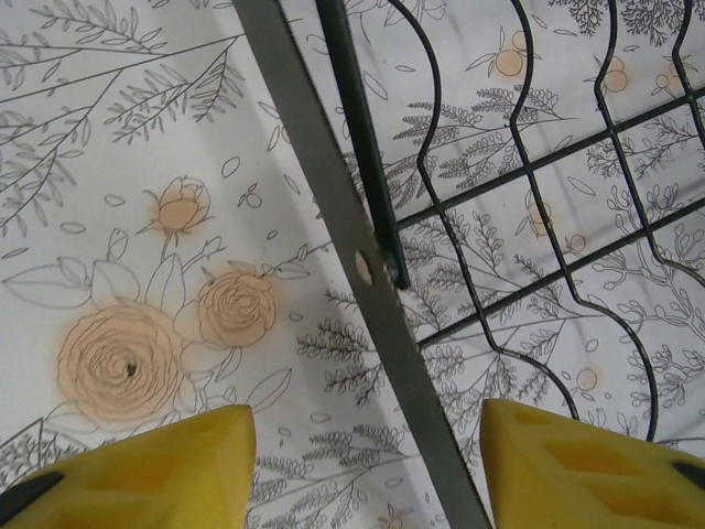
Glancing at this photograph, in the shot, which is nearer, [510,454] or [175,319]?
[510,454]

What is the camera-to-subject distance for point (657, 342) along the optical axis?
6.95 inches

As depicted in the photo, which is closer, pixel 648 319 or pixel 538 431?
pixel 538 431

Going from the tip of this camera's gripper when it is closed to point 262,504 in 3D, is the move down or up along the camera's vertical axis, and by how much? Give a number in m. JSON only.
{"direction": "down", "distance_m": 0.049}

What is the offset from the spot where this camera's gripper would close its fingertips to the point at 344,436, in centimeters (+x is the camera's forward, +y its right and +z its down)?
(6.0, -0.6, 2.7)

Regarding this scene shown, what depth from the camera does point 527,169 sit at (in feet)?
0.552

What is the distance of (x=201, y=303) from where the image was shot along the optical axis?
14.6 cm

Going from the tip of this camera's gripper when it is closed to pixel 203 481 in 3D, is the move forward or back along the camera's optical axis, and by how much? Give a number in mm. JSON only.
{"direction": "back", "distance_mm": 29}

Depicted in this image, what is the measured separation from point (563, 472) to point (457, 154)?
12.5 cm

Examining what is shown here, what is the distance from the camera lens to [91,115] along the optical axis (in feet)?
0.465

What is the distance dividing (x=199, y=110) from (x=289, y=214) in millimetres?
47

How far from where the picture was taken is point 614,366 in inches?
6.81

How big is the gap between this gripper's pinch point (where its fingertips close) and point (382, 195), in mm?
49

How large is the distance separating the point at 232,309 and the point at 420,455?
8.7 centimetres

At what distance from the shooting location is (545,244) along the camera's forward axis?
16.9 centimetres

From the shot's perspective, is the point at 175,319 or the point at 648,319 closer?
the point at 175,319

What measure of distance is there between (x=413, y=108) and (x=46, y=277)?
13.9cm

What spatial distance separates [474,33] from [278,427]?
0.165 meters

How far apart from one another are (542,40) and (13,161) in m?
0.197

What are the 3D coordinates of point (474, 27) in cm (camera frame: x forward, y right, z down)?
(16.6, 4.6, -9.3)

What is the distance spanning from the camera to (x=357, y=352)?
0.155m

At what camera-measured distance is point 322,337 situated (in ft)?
0.502

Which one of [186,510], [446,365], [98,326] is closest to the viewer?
[186,510]

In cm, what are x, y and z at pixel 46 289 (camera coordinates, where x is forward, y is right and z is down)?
(13.8, -10.1, 0.8)

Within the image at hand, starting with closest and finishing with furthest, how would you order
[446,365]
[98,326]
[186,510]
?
[186,510], [98,326], [446,365]

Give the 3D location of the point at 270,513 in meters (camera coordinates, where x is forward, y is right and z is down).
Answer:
(0.149, -0.030, 0.086)

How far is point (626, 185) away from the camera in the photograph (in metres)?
0.176
